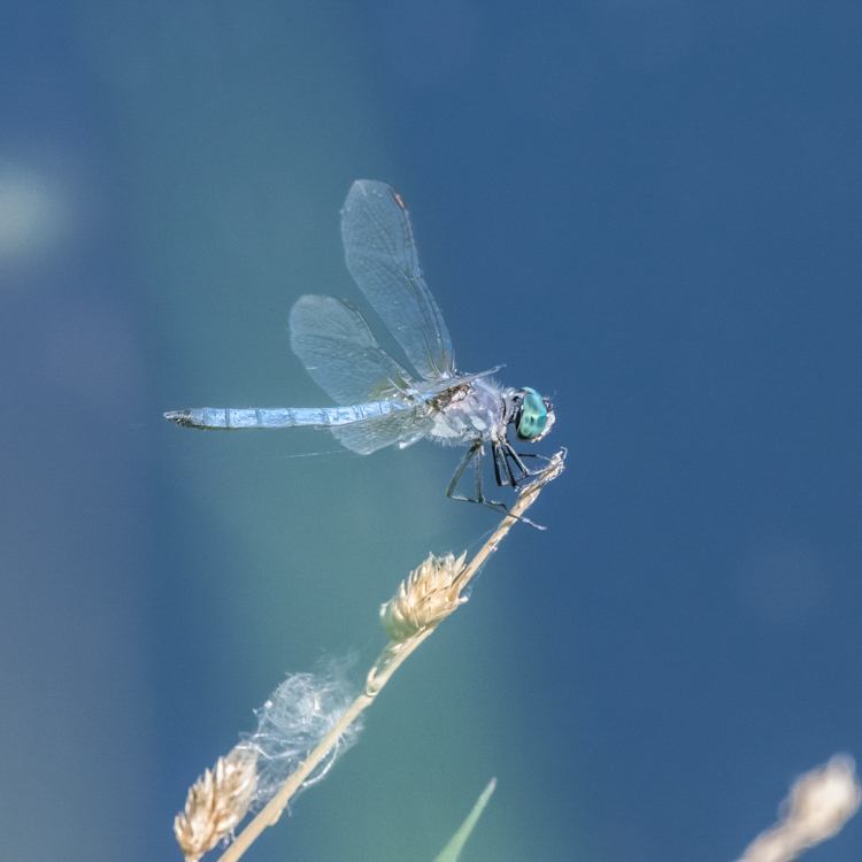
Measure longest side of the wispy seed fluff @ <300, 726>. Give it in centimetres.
1.6
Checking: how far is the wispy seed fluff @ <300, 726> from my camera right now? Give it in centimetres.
8.9
